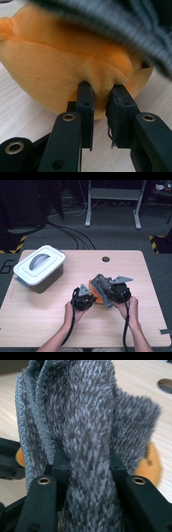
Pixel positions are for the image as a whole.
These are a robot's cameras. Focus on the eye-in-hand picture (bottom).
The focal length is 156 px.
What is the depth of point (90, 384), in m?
0.080
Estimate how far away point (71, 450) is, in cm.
7.4
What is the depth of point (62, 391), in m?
0.092
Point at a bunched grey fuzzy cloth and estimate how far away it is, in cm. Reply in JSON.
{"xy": [86, 414], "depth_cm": 7.6}
